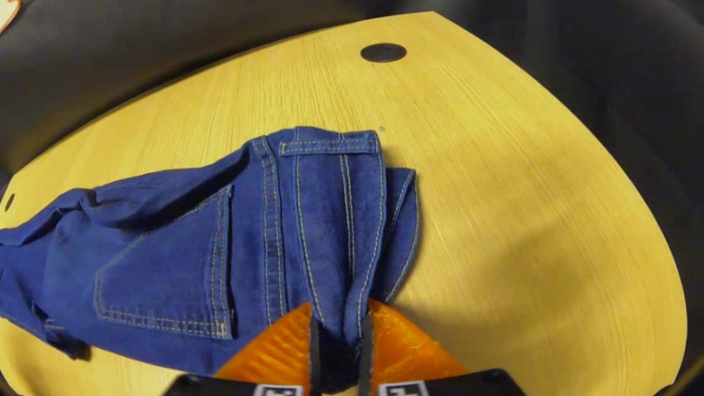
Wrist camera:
[request] Would you say the surface at [405, 387] or the waistband at [326, 231] is farther from the camera?
[reply] waistband at [326, 231]
[request] Would you say the surface at [197, 163] or the surface at [468, 60] is farther from the camera?
[reply] surface at [468, 60]
[request] Would you say the surface at [470, 77] or the surface at [211, 91] is farther from the camera?
[reply] surface at [211, 91]
